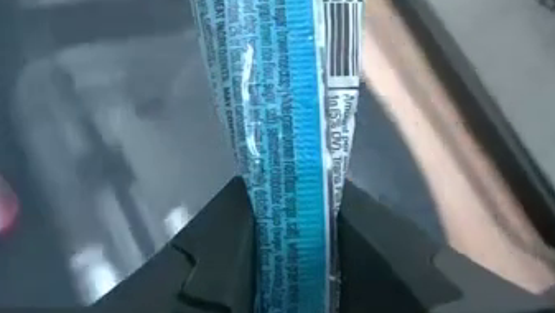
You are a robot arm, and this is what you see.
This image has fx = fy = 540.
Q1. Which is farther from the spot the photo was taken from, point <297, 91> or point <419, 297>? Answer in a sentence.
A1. The more distant is point <297, 91>.

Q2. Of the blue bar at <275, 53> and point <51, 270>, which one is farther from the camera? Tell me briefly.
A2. point <51, 270>

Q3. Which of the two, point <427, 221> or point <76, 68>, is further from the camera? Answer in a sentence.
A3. The more distant is point <427, 221>.

